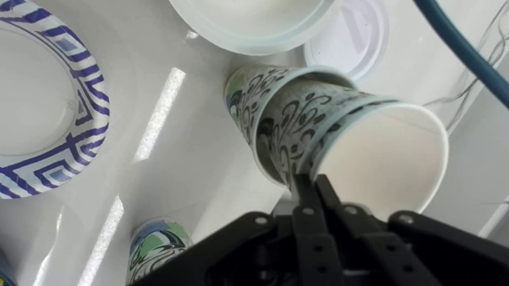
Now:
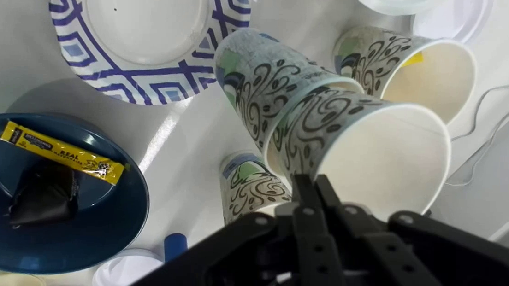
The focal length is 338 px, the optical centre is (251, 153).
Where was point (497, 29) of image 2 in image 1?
[406, 46]
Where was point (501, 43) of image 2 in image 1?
[415, 59]
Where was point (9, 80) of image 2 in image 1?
out of view
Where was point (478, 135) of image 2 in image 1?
hidden
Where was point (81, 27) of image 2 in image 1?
out of view
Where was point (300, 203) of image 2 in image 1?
on the gripper
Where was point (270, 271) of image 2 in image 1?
on the gripper
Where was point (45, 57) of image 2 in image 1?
out of view
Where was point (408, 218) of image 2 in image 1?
on the gripper
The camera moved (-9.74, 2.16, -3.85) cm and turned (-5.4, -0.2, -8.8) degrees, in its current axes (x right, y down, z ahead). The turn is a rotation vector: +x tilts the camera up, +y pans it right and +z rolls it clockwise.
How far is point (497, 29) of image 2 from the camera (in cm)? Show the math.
In image 1: (406, 46)
Lens distortion: small
Without the rotation = (406, 46) rotated by (5.4, 0.2, 8.8) degrees = (430, 36)
Disparity in x = 430 - 497 = -67 px
Pixels from centre = 430 - 251 = 179 px
Depth = (focal length · move right - pixels from centre · move ahead) / disparity = (338 · (-9.74) - 179 · (-3.85)) / (-67) = (-3292.12 - (-689.15)) / (-67) = -2602.97 / (-67) = 38.9 cm
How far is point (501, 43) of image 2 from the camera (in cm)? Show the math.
In image 1: (415, 59)
Lens distortion: small
Without the rotation = (415, 59) rotated by (5.4, 0.2, 8.8) degrees = (436, 51)
Disparity in x = 436 - 501 = -65 px
Pixels from centre = 436 - 251 = 185 px
Depth = (focal length · move right - pixels from centre · move ahead) / disparity = (338 · (-9.74) - 185 · (-3.85)) / (-65) = (-3292.12 - (-712.25)) / (-65) = -2579.87 / (-65) = 39.7 cm
